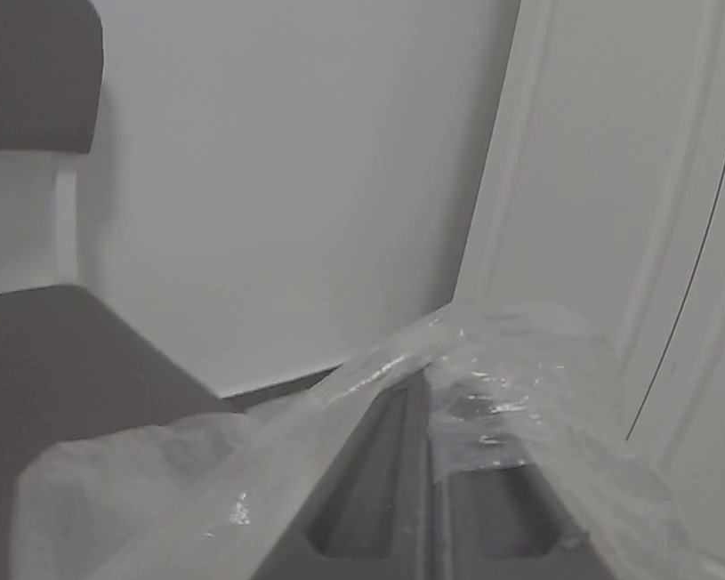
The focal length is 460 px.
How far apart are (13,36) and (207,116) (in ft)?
1.047

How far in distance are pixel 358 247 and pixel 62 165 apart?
610 mm

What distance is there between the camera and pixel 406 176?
0.973 m

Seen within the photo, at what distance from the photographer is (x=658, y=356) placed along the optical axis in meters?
0.609

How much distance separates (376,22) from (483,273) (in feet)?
1.663

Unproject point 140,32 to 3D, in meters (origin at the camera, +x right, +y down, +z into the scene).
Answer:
(-0.317, -0.328, 0.537)

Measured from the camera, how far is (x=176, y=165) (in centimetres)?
67.0

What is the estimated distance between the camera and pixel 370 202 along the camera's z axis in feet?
3.107

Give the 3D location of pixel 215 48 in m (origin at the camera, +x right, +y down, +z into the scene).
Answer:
(-0.230, -0.343, 0.610)

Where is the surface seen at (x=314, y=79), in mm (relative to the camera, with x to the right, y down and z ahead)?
(-90, -351, 731)

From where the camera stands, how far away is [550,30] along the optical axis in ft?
2.055

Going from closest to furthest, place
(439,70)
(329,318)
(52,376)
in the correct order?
(52,376) → (439,70) → (329,318)

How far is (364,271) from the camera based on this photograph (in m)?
1.030

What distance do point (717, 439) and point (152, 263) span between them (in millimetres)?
886

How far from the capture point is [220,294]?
0.832 meters

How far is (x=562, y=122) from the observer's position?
0.650 meters

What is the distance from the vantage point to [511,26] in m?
0.949

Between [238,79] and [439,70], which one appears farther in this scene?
[439,70]

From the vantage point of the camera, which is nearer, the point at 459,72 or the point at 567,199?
the point at 567,199

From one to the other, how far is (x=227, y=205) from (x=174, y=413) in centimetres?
43.2

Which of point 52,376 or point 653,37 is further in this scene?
point 653,37

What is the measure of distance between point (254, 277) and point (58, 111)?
1.541 ft

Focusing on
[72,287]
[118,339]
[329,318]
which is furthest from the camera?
[329,318]
